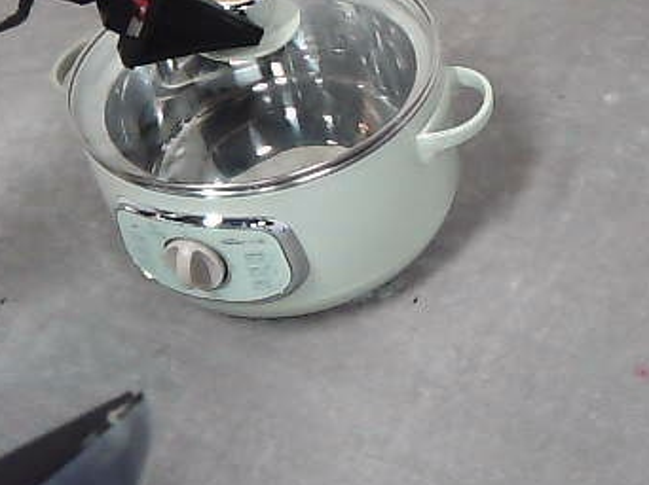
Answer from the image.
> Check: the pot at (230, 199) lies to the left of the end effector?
yes
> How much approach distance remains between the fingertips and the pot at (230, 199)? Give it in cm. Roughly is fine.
34 cm
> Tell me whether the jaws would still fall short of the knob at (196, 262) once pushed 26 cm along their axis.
yes
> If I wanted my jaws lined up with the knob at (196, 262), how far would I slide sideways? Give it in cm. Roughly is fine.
left by 14 cm
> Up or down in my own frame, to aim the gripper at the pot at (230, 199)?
down
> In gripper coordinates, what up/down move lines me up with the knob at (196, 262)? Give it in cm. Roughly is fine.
down by 12 cm
